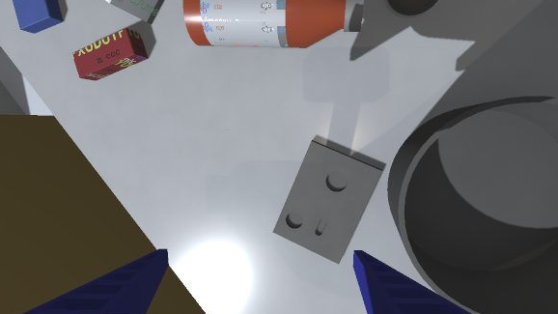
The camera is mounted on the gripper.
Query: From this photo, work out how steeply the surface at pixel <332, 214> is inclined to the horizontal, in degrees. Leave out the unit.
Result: 1
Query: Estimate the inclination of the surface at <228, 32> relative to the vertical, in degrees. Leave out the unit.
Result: 39
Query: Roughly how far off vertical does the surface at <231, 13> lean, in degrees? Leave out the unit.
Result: 70
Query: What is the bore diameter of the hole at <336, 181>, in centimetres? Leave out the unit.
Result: 2
